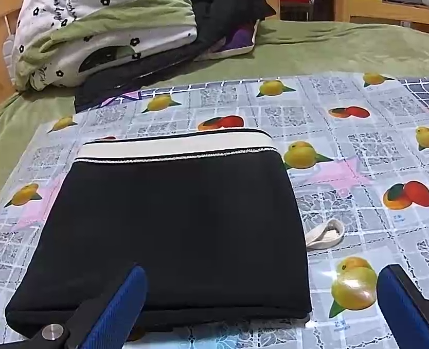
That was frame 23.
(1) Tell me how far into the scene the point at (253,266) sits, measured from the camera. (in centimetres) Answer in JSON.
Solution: {"result_cm": 29.3}
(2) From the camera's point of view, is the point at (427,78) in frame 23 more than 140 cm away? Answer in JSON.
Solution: {"result": false}
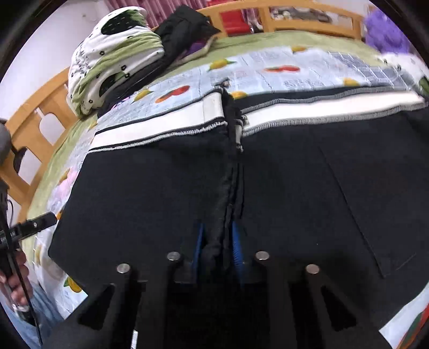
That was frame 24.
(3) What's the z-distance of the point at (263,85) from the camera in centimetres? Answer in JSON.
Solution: {"result_cm": 24.2}
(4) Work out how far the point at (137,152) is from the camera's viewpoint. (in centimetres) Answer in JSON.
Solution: {"result_cm": 18.4}
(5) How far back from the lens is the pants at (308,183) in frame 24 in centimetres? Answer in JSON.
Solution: {"result_cm": 12.2}
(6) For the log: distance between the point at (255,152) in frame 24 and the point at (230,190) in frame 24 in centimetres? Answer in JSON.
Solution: {"result_cm": 4.7}
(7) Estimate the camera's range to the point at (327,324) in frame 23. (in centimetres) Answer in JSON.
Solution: {"result_cm": 27.2}
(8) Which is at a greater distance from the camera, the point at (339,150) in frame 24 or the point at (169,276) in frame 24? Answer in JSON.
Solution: {"result": "point at (339,150) in frame 24"}
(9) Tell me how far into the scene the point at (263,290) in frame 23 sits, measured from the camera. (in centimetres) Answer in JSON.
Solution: {"result_cm": 27.4}
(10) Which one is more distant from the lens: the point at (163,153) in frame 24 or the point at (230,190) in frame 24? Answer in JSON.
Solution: {"result": "point at (163,153) in frame 24"}
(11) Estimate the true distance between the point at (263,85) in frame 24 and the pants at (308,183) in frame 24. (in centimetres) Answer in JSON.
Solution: {"result_cm": 20.5}
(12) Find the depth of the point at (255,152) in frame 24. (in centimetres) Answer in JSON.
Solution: {"result_cm": 15.3}
